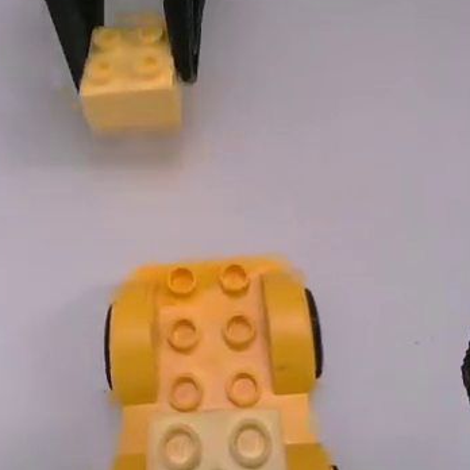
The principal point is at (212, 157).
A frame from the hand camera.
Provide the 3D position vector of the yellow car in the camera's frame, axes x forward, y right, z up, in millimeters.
(150, 1, -57)
